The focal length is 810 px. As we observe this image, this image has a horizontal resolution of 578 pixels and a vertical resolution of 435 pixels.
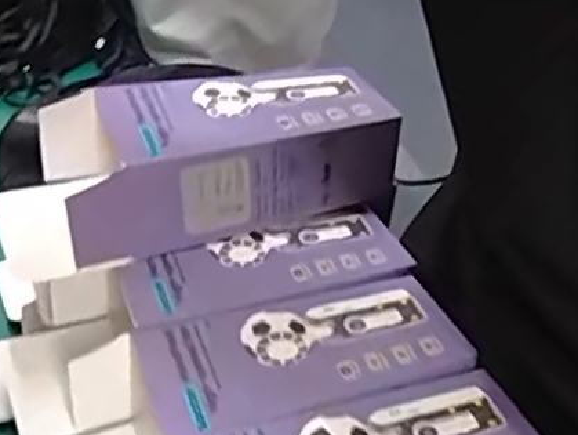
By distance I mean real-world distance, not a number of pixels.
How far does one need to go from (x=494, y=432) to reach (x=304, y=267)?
15.5cm

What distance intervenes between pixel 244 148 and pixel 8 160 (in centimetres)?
27.9

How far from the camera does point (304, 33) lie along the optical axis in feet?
3.073

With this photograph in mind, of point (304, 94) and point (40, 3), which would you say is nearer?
point (304, 94)

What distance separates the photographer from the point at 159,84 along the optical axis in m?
0.539

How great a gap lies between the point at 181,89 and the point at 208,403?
21.5 cm

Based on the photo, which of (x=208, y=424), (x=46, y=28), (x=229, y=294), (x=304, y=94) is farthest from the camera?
(x=46, y=28)

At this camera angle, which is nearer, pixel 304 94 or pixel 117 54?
pixel 304 94

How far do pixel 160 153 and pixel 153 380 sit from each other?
0.140m

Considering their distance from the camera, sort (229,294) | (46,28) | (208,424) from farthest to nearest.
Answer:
(46,28) → (229,294) → (208,424)

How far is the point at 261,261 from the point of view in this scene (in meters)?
0.530

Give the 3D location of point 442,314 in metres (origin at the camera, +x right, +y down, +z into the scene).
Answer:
(0.095, 0.060, 0.511)

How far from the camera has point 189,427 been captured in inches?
17.13

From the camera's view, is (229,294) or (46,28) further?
(46,28)

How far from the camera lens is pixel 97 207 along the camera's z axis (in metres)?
0.488

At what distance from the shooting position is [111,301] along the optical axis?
1.783 feet

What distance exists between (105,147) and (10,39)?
14.60 inches

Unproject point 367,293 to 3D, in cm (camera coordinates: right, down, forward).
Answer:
(5.0, 4.8, 52.1)

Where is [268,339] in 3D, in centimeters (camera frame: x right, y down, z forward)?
(-1.2, 7.2, 48.3)

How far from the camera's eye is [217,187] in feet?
1.688

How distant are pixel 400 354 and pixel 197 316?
0.403 feet

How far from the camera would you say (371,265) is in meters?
0.540

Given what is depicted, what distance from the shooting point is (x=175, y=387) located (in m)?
0.451
